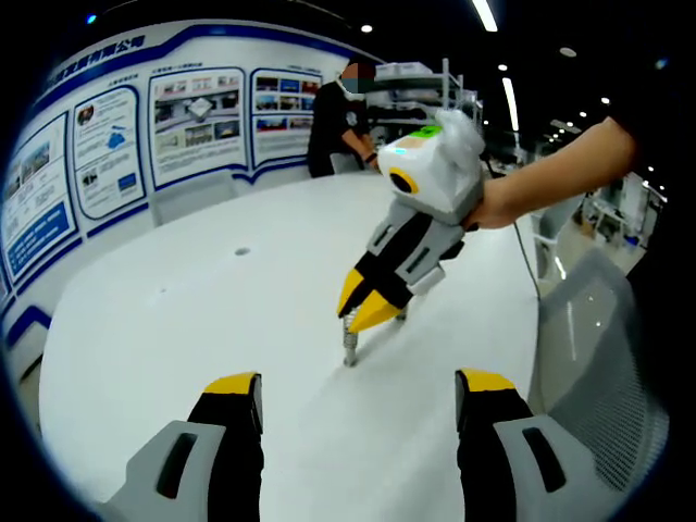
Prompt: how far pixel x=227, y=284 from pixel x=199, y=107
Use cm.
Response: 203.7 cm

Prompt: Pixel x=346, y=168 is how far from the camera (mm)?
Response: 1512 mm

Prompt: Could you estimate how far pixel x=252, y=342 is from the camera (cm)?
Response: 28.0 cm

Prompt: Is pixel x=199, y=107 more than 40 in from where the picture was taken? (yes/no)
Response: Yes

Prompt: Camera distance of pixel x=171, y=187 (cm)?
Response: 72.2 cm

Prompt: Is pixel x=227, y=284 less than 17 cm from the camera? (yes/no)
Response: No

